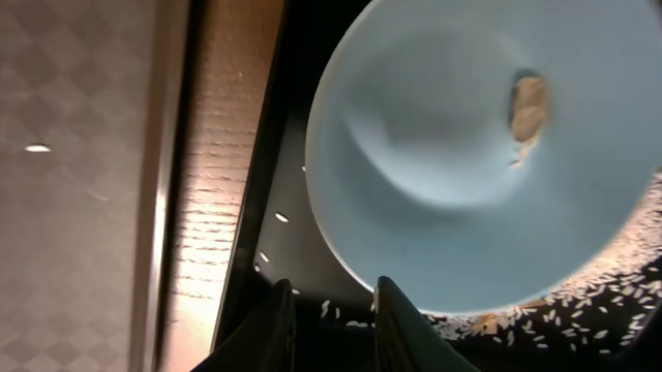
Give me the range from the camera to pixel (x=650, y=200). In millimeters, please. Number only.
176

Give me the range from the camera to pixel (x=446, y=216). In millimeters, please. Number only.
158

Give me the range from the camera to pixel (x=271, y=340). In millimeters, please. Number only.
66

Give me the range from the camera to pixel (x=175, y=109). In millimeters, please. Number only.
130

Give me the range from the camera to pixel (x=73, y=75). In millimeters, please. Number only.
122

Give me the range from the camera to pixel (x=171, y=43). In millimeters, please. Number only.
122

